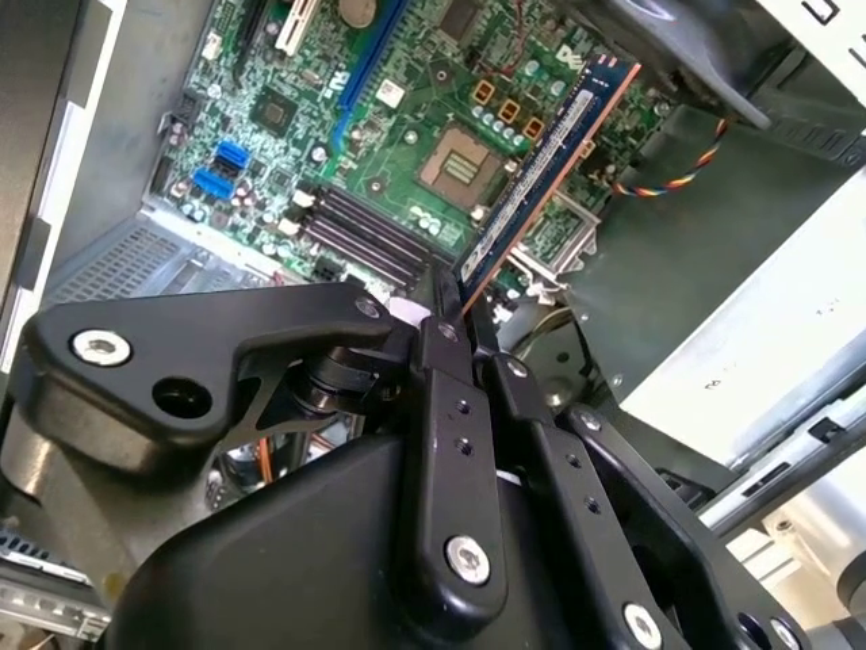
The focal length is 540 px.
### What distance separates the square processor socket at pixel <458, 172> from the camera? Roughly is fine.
33 centimeters

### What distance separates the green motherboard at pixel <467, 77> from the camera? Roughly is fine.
30 centimeters

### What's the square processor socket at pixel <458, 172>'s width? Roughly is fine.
4 centimeters

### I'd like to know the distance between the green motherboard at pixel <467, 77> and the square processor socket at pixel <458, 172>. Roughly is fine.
5 centimeters

